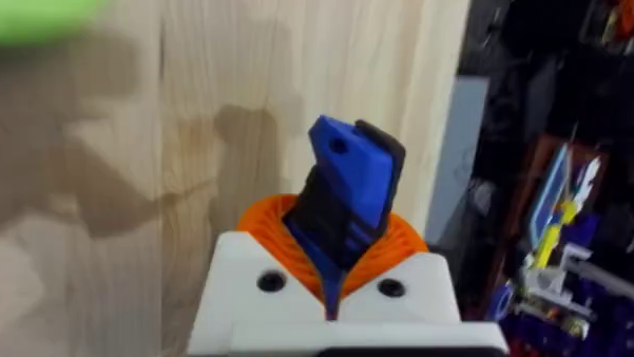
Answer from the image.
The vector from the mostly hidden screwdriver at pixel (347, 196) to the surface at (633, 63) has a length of 285.3 cm.
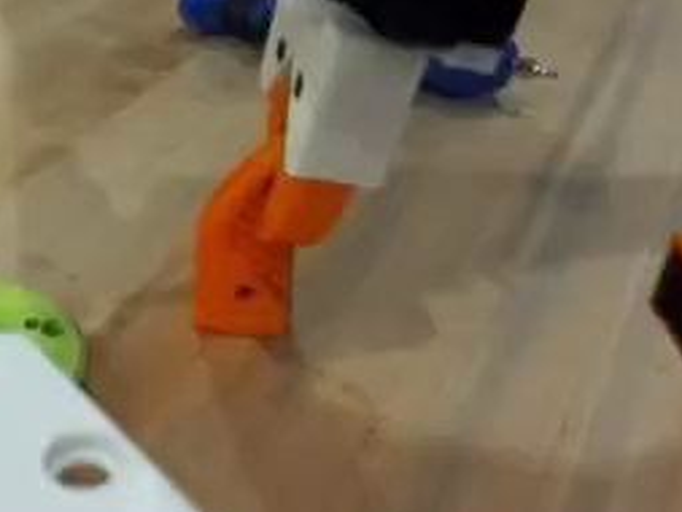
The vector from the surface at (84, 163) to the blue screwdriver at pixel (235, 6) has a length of 15.9 cm.
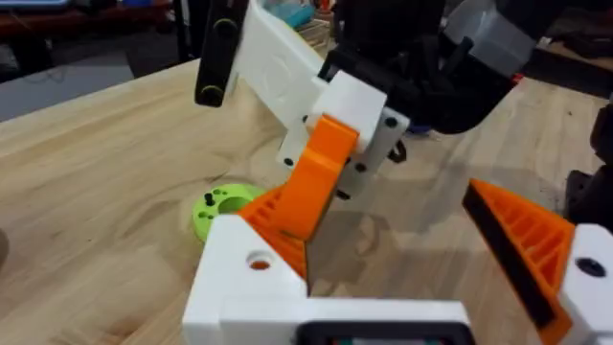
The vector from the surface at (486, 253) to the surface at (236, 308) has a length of 37.5 cm.
